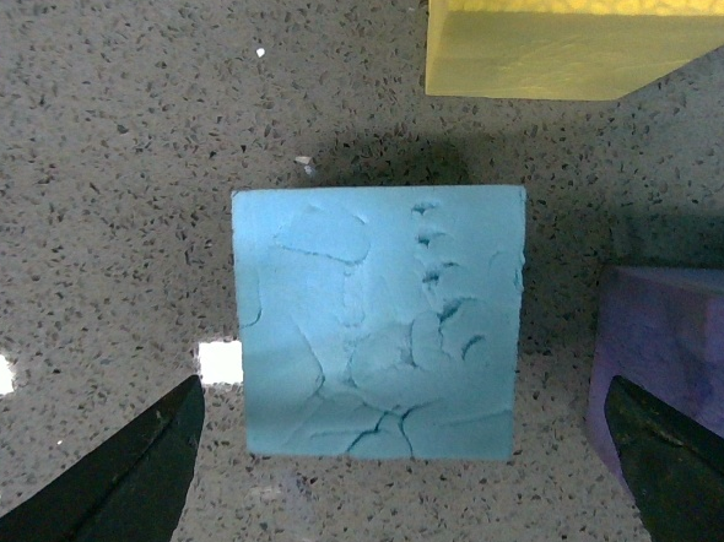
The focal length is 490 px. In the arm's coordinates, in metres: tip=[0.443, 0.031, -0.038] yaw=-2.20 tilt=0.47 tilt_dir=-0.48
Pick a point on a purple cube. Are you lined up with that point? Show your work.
Purple cube: pixel (671, 328)
Going straight down, the gripper lands at: (393, 388)
Gap right in the picture ≈ 0.060 m
Gap up in the picture ≈ 0.013 m
Picture right, in the arm's axes = (cos(yaw), sin(yaw)) = (cos(-2.20), sin(-2.20)) = (-0.589, -0.808)
Picture up, in the arm's axes = (-sin(yaw), cos(yaw)) = (0.808, -0.589)
Move = gap right · picture right + gap up · picture up = 0.060 · (-0.589, -0.808) + 0.013 · (0.808, -0.589) = (-0.025, -0.056) m
Target = tip + move = (0.443, 0.031) + (-0.025, -0.056) = (0.418, -0.025) m
Distance to move = √((-0.025)² + (-0.056)²) = 0.061 m
Lined up (within 0.02 m)? 0.061 ≥ 0.02, so no
